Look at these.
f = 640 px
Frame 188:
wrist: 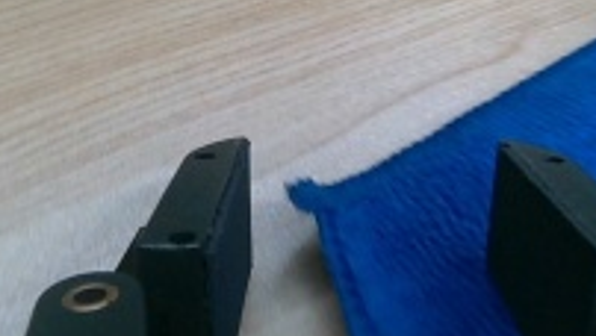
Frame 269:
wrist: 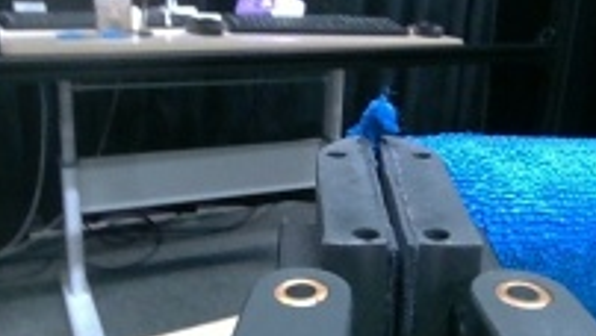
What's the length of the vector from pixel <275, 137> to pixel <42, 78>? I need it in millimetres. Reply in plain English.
approx 1333 mm
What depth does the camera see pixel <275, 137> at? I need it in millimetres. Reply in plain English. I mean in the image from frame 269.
That's 2294 mm.
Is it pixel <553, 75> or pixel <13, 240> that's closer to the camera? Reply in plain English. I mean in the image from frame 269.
The nearer one is pixel <553, 75>.
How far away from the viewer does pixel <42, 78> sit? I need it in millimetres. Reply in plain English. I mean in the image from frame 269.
It's about 1000 mm away.
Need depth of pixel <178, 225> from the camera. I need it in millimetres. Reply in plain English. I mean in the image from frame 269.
Close to 2169 mm.
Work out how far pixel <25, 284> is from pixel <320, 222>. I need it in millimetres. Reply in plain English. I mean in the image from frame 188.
My estimate is 54 mm.
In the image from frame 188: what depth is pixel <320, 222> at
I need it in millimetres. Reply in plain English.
That's 124 mm.
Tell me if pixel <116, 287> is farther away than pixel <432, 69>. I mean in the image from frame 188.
No.
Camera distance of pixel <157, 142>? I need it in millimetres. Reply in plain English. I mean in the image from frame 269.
Roughly 2075 mm.
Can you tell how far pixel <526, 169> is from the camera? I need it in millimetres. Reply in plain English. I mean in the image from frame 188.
Depth: 90 mm.
